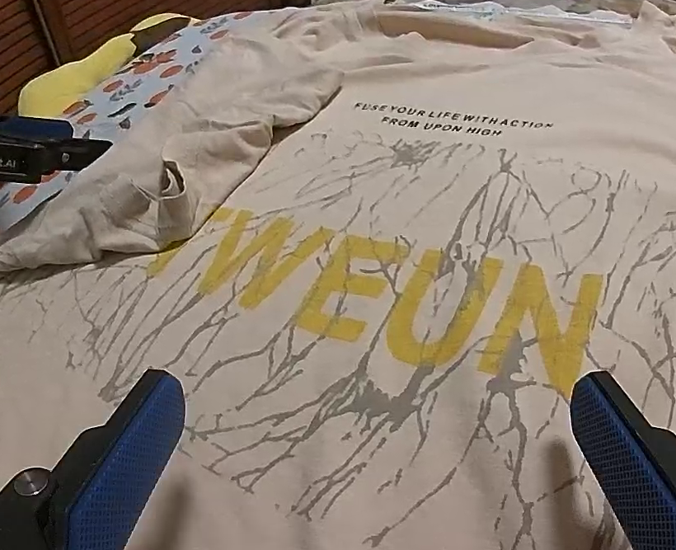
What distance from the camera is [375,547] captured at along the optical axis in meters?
0.11

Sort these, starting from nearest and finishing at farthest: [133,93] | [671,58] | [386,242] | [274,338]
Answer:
[274,338] < [386,242] < [671,58] < [133,93]

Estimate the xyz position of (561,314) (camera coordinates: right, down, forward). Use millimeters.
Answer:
(74, 14, 158)

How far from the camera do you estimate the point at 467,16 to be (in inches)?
13.06

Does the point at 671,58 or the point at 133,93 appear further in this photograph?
the point at 133,93

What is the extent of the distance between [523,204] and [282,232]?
10.4 centimetres

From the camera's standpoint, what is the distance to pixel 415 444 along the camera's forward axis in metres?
0.13

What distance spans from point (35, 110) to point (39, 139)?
0.40 metres

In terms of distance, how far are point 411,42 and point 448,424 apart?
0.924 ft

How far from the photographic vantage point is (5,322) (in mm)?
215

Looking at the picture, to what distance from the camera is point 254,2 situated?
3.989 ft

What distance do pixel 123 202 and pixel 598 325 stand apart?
8.55 inches

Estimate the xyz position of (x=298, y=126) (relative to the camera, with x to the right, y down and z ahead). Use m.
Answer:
(-0.023, -0.085, 0.285)

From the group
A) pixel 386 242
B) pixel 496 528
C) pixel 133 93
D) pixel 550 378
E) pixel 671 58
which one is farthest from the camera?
pixel 133 93

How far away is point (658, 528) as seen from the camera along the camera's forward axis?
0.07 m

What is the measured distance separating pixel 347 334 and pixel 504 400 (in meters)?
0.06

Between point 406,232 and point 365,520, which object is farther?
point 406,232

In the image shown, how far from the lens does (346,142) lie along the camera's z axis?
0.865 ft

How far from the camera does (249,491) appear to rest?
133 mm

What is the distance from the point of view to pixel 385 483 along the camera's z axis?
12.6 centimetres

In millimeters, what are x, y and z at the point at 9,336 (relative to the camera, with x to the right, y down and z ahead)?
(-157, 31, 207)

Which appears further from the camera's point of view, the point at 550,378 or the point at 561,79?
the point at 561,79

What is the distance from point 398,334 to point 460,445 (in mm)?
47
